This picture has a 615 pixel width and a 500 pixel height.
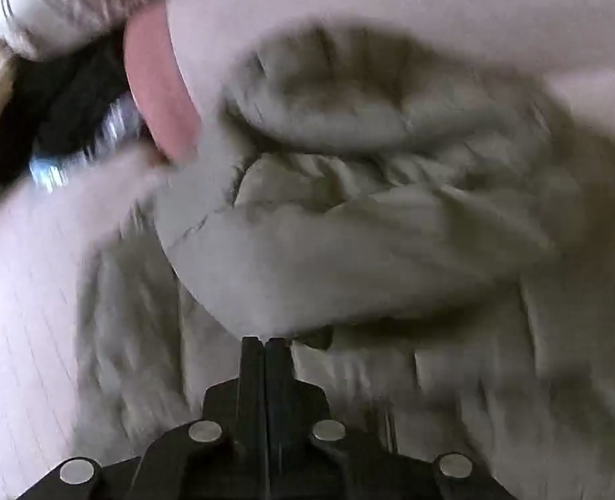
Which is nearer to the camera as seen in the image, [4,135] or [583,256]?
[583,256]

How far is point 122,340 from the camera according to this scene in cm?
26.8

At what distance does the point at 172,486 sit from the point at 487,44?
521 mm

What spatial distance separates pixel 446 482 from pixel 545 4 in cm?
54.1

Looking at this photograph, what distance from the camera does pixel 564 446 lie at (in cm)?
18.6

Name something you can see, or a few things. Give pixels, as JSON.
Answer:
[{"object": "hood", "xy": [362, 195]}]

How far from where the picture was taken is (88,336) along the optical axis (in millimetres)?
293

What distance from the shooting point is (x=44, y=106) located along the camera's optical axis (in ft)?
1.861

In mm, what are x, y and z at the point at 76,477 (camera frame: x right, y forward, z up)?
(-42, 59, -44)

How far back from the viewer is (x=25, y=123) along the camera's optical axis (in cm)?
57.6

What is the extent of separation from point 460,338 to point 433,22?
367 mm

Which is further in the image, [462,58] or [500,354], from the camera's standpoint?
[462,58]

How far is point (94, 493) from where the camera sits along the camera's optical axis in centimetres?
5.8

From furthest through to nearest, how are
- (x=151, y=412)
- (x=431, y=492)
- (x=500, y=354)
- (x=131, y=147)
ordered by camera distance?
(x=131, y=147) > (x=151, y=412) > (x=500, y=354) > (x=431, y=492)

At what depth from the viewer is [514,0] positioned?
0.383m

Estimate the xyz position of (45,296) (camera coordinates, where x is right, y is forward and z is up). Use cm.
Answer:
(-31.7, 42.4, -6.0)

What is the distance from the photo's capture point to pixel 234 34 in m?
0.436

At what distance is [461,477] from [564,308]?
197 mm
